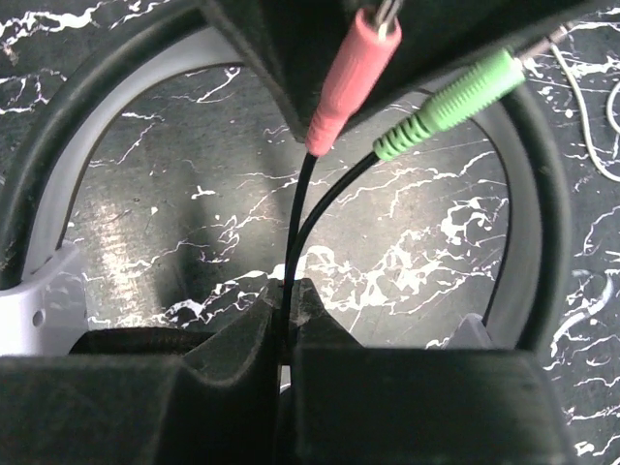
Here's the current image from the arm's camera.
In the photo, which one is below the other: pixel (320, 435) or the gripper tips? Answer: Pixel (320, 435)
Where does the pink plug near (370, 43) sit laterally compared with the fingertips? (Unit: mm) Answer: Right by 20 mm
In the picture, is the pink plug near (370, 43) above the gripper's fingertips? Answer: Yes
